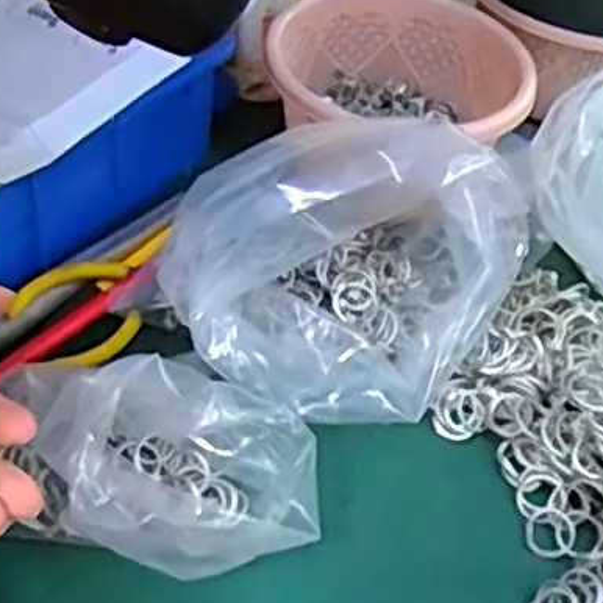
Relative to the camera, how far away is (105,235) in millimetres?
518

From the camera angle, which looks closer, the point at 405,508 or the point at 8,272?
the point at 405,508

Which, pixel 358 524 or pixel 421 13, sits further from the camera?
pixel 421 13

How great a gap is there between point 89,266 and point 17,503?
0.204 metres

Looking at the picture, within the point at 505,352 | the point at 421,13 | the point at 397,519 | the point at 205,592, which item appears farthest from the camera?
the point at 421,13

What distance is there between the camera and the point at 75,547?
1.309ft

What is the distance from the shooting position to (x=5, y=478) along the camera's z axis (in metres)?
0.308

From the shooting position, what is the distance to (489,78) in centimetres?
55.5

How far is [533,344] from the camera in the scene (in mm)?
471

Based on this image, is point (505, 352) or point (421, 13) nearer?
point (505, 352)

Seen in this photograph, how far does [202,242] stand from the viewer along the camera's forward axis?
41.7cm

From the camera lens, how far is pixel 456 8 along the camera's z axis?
0.570 meters

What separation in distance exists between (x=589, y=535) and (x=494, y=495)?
4.4 cm

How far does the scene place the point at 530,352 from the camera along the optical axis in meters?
0.468

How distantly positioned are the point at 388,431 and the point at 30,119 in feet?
0.724

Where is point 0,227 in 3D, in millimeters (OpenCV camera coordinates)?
(-136, -34, 438)

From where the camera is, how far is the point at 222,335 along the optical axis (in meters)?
0.410

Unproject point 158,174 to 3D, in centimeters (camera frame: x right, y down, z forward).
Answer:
(-8.1, -7.3, 54.6)

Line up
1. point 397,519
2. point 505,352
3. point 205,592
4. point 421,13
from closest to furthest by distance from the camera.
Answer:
point 205,592, point 397,519, point 505,352, point 421,13

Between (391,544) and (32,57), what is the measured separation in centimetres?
28.6

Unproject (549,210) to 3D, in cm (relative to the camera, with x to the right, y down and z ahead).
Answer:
(11.6, -4.3, 44.2)

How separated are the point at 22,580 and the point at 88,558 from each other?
0.085 feet

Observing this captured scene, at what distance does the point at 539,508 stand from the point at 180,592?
16.1cm
